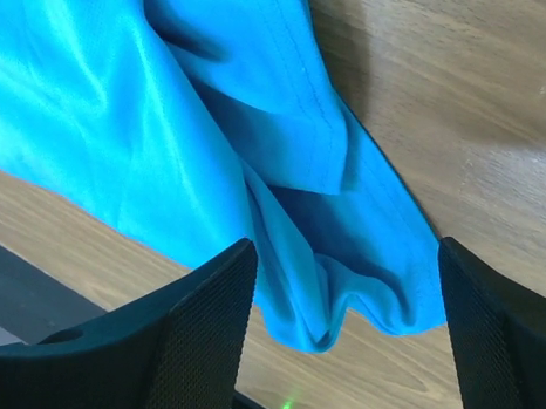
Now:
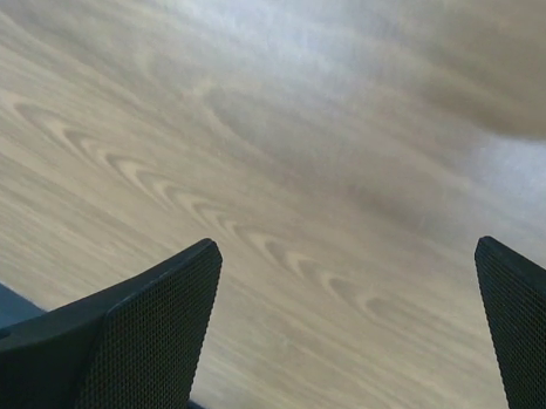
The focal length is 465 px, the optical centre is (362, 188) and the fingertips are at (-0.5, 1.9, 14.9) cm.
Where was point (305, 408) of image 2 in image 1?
[328, 383]
